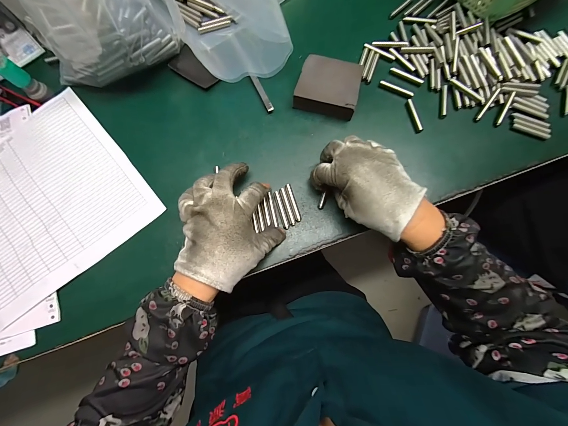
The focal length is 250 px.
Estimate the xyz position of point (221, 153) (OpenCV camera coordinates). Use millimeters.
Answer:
(-81, -78, 323)

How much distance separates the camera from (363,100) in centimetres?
34.8

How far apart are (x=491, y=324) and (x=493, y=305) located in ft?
0.06

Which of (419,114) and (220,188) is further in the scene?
(419,114)

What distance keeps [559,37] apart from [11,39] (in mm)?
807

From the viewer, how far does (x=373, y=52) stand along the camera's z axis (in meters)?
0.35

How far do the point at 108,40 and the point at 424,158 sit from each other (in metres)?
0.40

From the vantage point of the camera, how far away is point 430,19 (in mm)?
368

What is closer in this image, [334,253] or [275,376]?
[275,376]

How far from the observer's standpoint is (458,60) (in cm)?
34.1

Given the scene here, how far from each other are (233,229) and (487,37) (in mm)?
439

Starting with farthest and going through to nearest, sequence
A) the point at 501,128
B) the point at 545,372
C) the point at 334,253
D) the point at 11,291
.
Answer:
the point at 334,253, the point at 501,128, the point at 11,291, the point at 545,372

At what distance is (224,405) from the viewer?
22.6cm

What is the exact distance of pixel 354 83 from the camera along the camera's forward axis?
321mm

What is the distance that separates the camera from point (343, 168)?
250 millimetres

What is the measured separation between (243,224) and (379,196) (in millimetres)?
137

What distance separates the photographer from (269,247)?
0.900 ft

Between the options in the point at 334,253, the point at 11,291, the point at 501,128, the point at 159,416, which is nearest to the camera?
the point at 159,416

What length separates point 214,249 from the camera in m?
0.24

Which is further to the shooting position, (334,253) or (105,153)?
(334,253)

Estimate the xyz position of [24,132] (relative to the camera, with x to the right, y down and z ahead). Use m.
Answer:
(-0.334, -0.104, 0.318)

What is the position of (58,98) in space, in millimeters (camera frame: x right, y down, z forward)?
(-294, -150, 322)

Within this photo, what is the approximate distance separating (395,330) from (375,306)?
11.1cm
